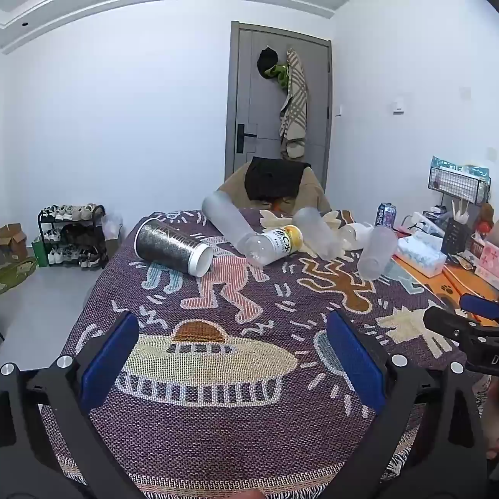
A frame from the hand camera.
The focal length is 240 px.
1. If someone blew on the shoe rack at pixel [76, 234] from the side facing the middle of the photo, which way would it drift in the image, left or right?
left
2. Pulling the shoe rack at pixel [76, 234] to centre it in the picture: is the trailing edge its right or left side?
left
